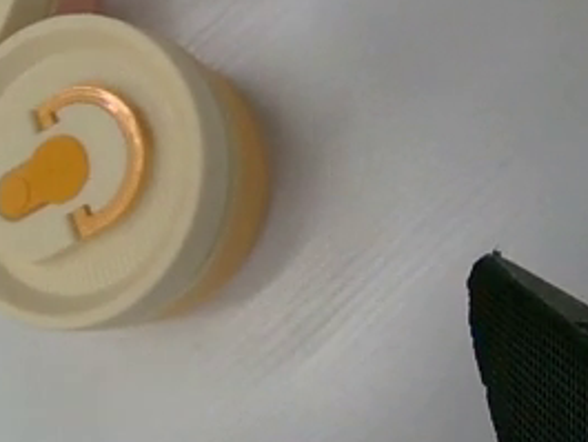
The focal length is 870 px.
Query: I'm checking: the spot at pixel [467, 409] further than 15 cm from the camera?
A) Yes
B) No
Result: A
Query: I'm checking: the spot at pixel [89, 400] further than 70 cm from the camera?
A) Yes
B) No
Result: B
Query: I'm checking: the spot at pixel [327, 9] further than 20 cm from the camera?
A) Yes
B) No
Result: A
